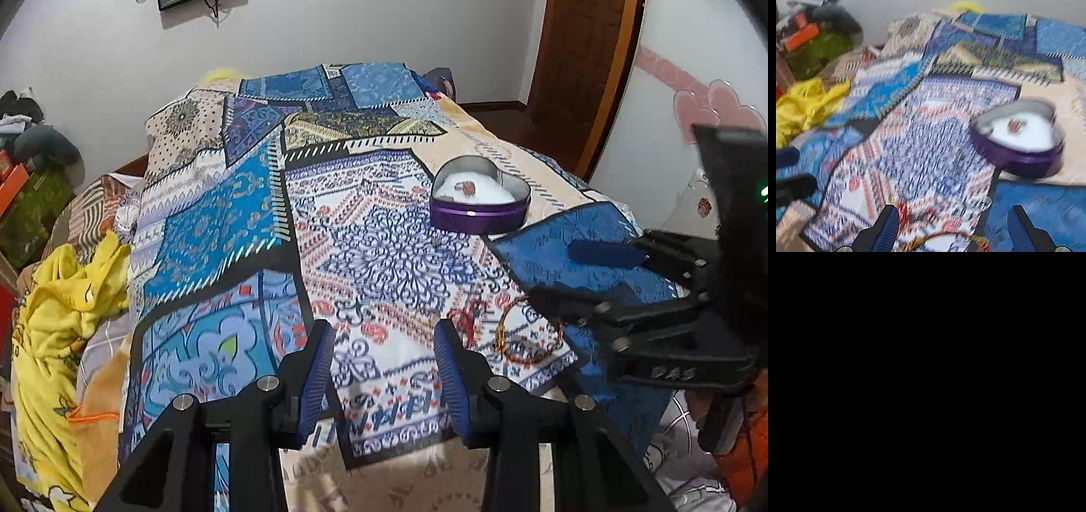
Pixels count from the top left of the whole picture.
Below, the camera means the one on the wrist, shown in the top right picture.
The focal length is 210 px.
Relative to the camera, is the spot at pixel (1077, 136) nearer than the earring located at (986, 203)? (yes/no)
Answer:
No.
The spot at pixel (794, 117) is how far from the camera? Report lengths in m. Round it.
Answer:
0.58 m, roughly.
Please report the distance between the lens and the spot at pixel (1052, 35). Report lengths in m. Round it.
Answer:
0.61 m or so.
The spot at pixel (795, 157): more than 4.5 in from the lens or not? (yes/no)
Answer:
Yes.
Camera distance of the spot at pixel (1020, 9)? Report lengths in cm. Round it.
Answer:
It's roughly 120 cm from the lens.
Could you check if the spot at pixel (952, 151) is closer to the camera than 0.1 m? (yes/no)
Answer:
No.
